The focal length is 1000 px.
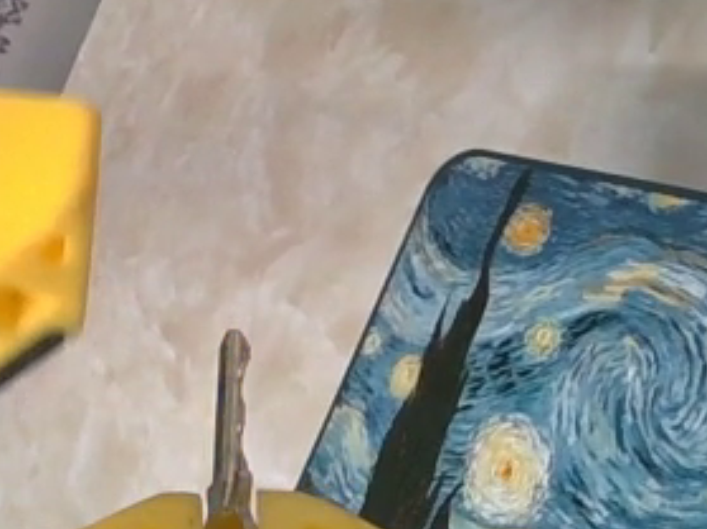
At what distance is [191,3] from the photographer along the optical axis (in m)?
0.61

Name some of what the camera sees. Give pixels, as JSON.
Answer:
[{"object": "key", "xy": [229, 431]}]

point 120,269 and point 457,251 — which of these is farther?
point 120,269

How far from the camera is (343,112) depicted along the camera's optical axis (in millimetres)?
444

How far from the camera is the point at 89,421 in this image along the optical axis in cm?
51.5

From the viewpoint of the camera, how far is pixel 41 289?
0.14 m

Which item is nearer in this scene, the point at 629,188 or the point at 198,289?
the point at 629,188

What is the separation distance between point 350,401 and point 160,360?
240 mm

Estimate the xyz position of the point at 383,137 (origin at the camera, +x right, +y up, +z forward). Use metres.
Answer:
(0.012, 0.053, 0.416)

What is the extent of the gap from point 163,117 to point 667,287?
419 mm

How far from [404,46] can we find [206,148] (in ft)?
0.47

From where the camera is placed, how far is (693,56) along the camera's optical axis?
0.32 meters

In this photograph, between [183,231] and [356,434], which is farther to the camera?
[183,231]

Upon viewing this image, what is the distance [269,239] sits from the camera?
17.83 inches

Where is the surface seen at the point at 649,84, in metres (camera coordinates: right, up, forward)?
(0.093, 0.057, 0.325)

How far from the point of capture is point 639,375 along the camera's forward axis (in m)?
0.21

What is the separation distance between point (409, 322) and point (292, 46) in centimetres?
27.2

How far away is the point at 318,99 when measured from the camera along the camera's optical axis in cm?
46.2
